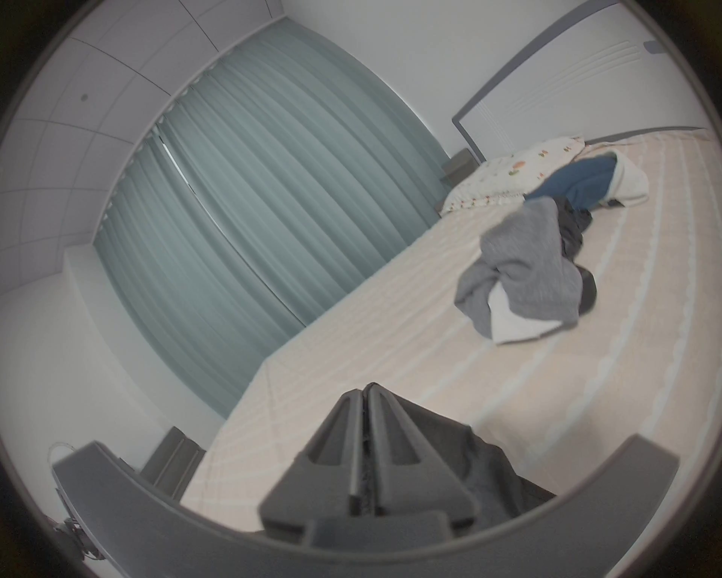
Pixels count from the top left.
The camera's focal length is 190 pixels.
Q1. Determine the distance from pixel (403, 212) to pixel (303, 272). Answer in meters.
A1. approx. 0.84 meters

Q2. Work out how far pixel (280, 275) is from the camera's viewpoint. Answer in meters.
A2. approx. 1.37 meters

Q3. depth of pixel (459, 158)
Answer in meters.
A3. approx. 1.09 meters

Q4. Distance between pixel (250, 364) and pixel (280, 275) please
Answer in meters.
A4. approx. 0.88 meters

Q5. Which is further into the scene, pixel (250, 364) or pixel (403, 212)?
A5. pixel (250, 364)

